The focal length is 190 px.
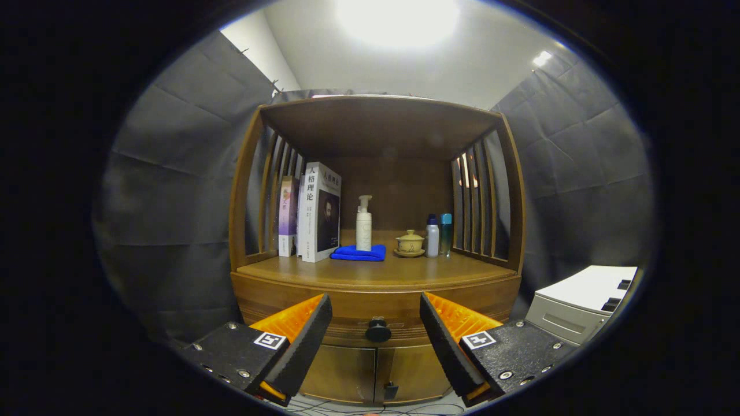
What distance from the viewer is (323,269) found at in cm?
35.9

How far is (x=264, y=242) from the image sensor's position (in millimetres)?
392

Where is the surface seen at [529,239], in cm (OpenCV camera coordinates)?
(92.1, 16.3, 84.5)

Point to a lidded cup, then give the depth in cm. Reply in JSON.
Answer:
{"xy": [409, 242], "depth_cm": 50.2}

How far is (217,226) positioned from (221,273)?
0.903 feet

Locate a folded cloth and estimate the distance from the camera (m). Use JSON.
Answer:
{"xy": [360, 253], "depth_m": 0.468}

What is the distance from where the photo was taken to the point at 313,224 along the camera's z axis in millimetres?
417

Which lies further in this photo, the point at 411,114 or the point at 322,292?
the point at 411,114

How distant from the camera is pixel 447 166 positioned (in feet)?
2.124

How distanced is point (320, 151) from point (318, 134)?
126 mm

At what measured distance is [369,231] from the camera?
0.530 m

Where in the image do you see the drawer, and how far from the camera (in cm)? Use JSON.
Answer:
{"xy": [376, 305], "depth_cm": 26.1}

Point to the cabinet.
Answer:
[376,370]

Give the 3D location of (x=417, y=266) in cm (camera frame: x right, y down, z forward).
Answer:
(9.4, 12.9, 40.4)

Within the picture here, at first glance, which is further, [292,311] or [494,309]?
[494,309]

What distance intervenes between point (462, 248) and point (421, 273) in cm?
26.8

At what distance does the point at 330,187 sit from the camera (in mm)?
507

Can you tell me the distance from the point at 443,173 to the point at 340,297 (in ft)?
1.918

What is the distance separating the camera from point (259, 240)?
0.376 m

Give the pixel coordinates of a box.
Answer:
(578, 305)

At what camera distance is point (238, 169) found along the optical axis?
0.278 meters

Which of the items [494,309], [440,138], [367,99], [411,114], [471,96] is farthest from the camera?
[471,96]

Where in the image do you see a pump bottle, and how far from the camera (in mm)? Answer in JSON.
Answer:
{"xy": [363, 225], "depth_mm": 524}
